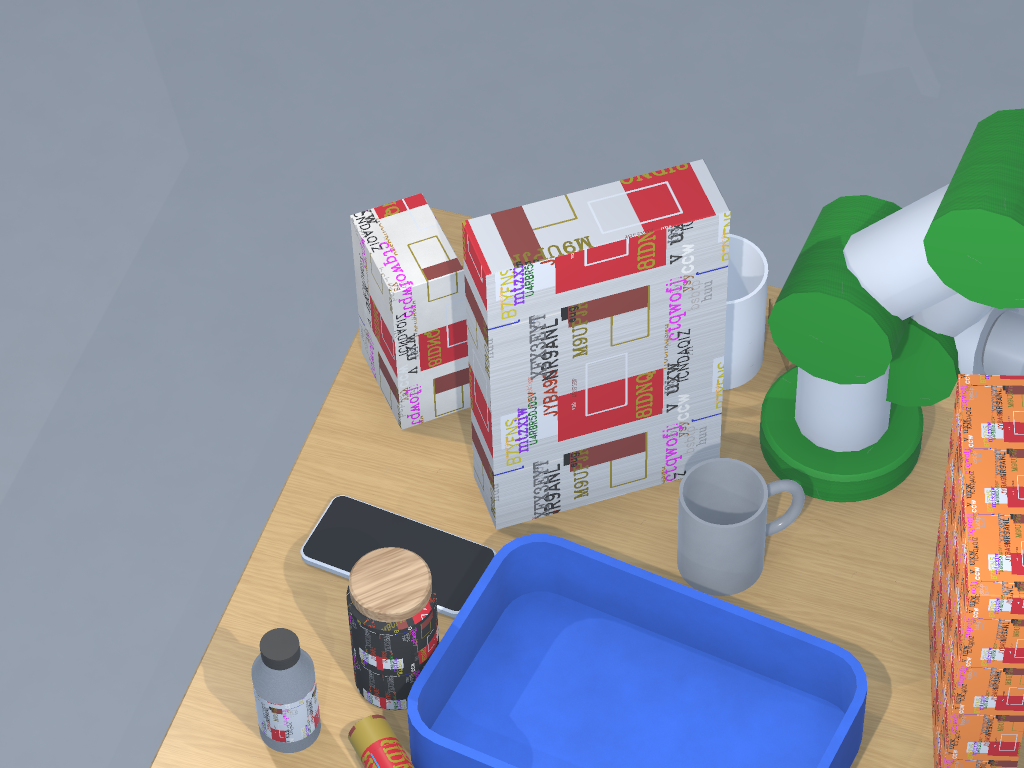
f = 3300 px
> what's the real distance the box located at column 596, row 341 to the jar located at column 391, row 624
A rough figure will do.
approx. 0.3 m
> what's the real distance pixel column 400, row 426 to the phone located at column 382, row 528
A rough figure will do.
approx. 0.1 m
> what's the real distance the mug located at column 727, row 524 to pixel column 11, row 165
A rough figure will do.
approx. 1.5 m
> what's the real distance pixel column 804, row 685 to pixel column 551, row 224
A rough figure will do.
approx. 0.4 m
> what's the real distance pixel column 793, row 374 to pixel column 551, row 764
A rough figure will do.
approx. 0.4 m
